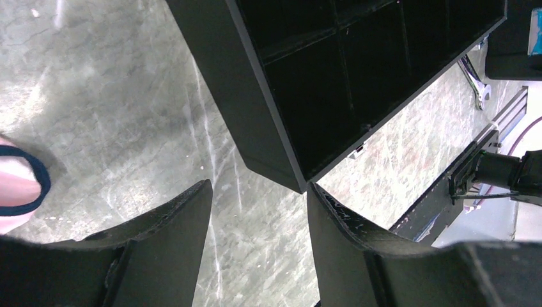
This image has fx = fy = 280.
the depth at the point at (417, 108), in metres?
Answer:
About 0.394 m.
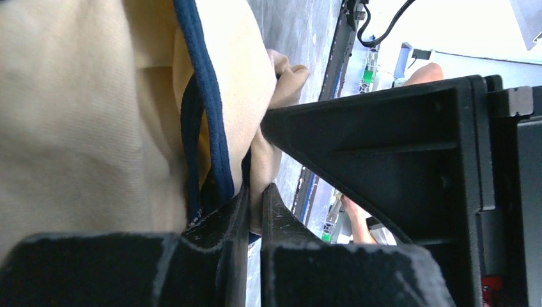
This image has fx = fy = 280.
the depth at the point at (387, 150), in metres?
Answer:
About 0.114 m.
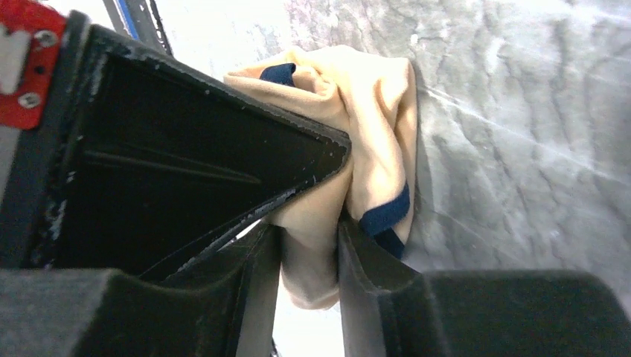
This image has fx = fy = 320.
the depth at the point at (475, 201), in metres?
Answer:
About 0.097 m.
